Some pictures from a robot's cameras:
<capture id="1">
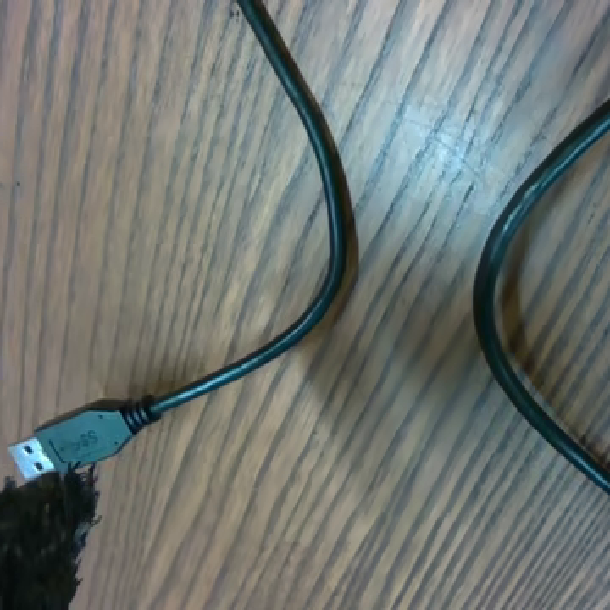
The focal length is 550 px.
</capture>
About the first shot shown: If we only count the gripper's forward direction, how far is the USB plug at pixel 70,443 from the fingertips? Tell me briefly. 5.4 cm in the pointing direction.
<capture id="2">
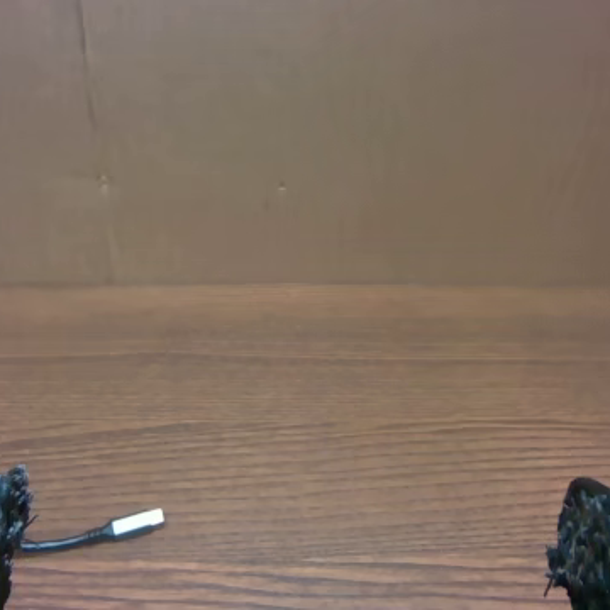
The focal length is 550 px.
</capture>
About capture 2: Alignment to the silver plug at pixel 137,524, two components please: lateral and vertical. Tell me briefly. Roughly 9.1 cm left and 17.4 cm down.
